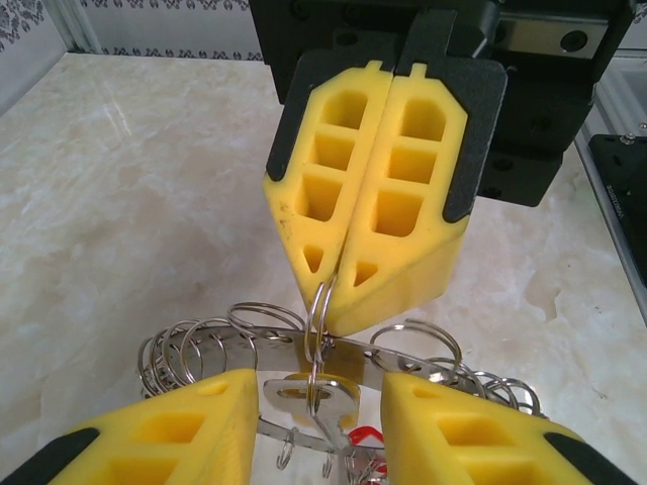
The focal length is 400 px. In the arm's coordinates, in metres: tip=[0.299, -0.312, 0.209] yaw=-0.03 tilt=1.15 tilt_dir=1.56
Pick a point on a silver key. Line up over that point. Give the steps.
Silver key: at (315, 396)
Going straight down, the gripper lands at: (322, 413)
Gap right in the picture ≈ -0.001 m
Gap up in the picture ≈ 0.004 m
Picture right, in the arm's axes = (cos(yaw), sin(yaw)) = (cos(-0.03), sin(-0.03)) = (1.000, -0.030)
Picture up, in the arm's axes = (-sin(yaw), cos(yaw)) = (0.030, 1.000)
Move = gap right · picture right + gap up · picture up = -0.001 · (1.000, -0.030) + 0.004 · (0.030, 1.000) = (-0.001, 0.004) m
New position = tip + move = (0.299, -0.312) + (-0.001, 0.004) = (0.298, -0.308) m
Length of the move = √((-0.001)² + 0.004²) = 0.004 m
Lined up before the move (within 0.02 m)? 0.004 < 0.02, so yes
